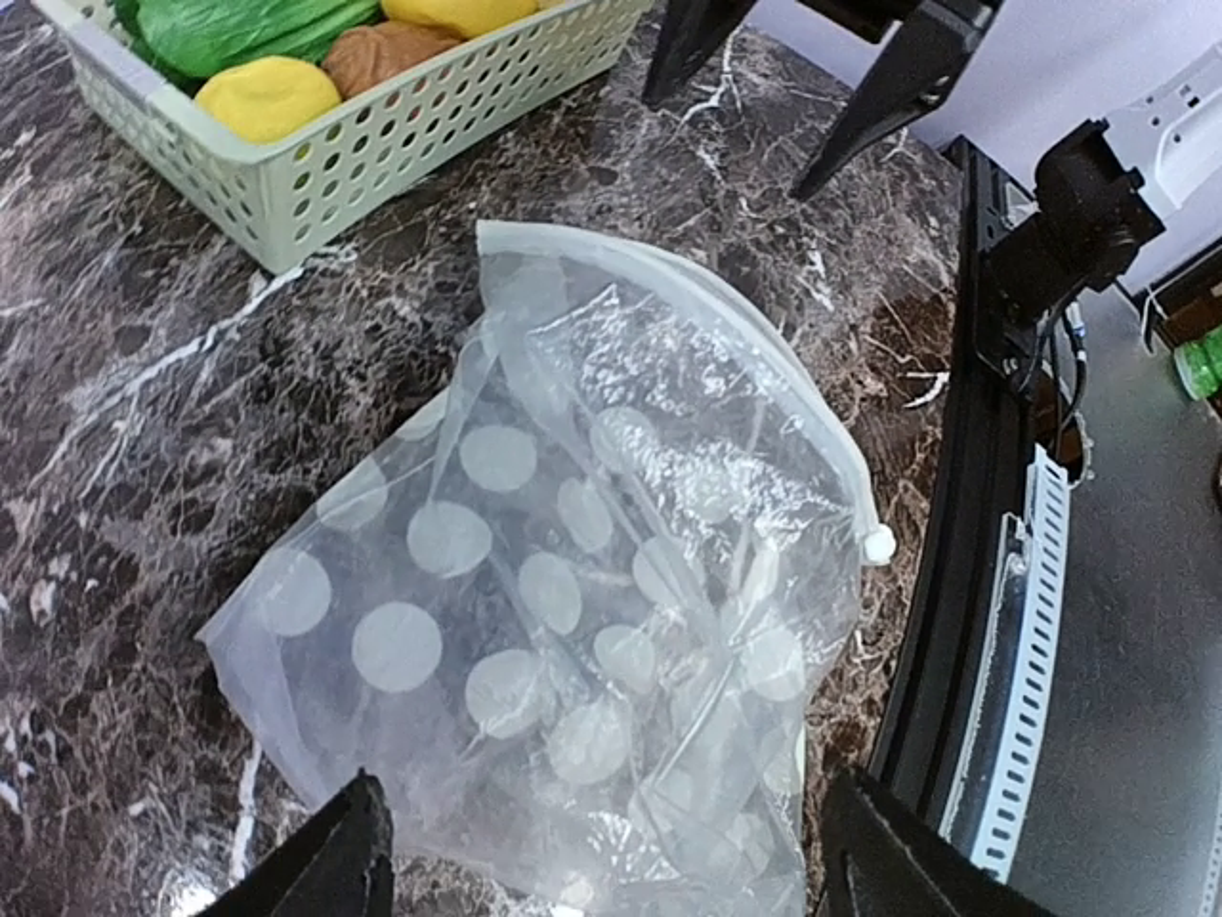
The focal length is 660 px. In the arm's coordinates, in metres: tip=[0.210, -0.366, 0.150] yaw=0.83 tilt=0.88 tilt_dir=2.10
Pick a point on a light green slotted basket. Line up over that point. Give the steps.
Light green slotted basket: at (281, 199)
Spot straight below the gripper: (486, 766)
Gap right in the picture: about -0.093 m
Gap up in the picture: about 0.185 m
Picture right, in the arm's axes = (cos(yaw), sin(yaw)) = (cos(0.83), sin(0.83)) = (0.675, 0.738)
Picture up, in the arm's axes = (-sin(yaw), cos(yaw)) = (-0.738, 0.675)
Move = gap right * picture right + gap up * picture up = -0.093 * (0.675, 0.738) + 0.185 * (-0.738, 0.675) = (-0.199, 0.056) m
Goal = tip + move = (0.210, -0.366) + (-0.199, 0.056) = (0.011, -0.310) m
Length of the move = sqrt((-0.199)^2 + 0.056^2) = 0.207 m
Lined up before moving (within 0.02 m)? 0.207 >= 0.02, so no
